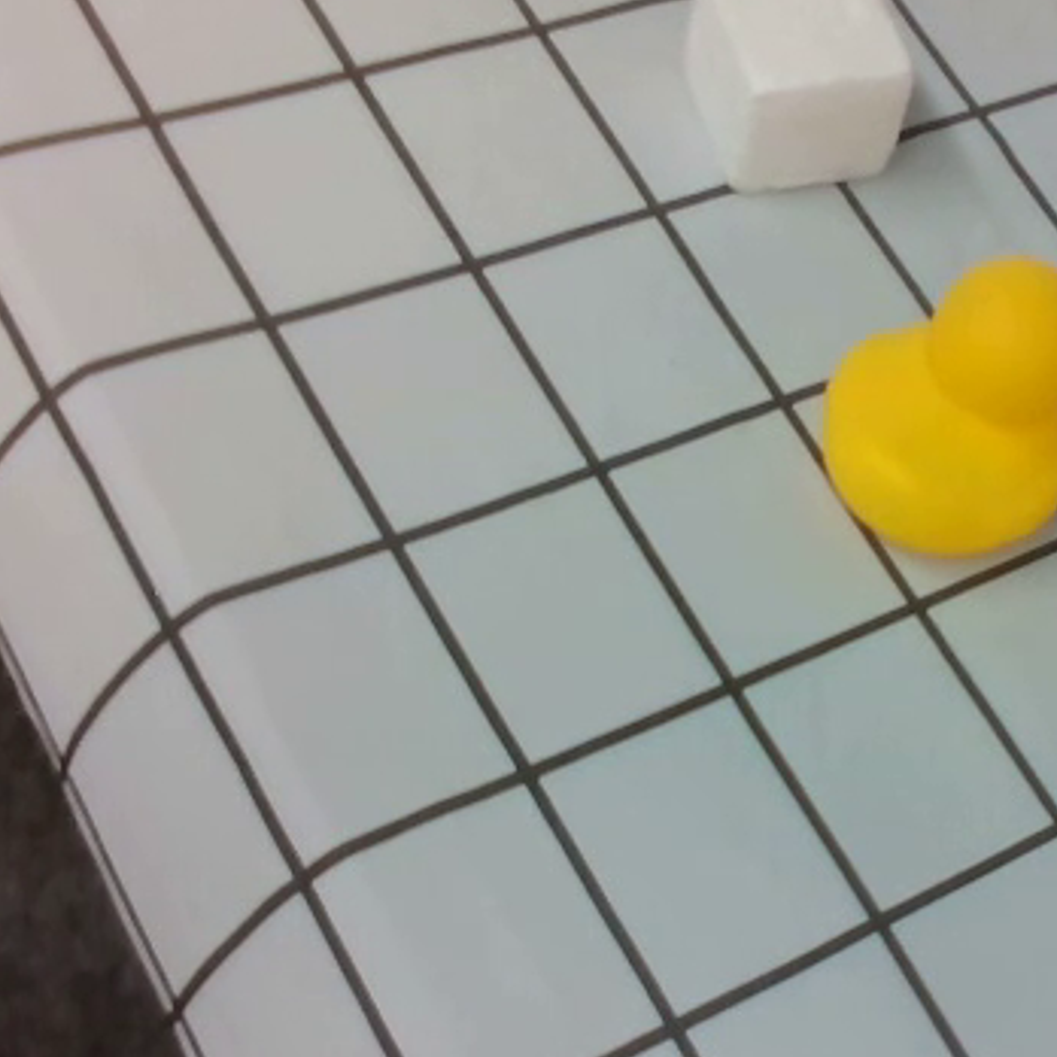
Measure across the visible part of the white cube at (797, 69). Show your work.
Actual span ≈ 4.5 cm
Edge pixels: (689, 85), (908, 54)
Apparent span = √((908 - 689)² + (85 - 54)²) = 221 px
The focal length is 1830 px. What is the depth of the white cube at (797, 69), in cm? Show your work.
Distance = focal length × actual span / apparent span = 1830 × 4.5 / 221 = 37.3 cm
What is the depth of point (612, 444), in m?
0.336
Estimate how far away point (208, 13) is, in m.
0.362
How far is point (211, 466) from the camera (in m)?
0.317
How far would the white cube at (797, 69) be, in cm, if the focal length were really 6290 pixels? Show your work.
Distance = focal length × actual span / apparent span = 6290 × 4.5 / 221 = 128.1 cm
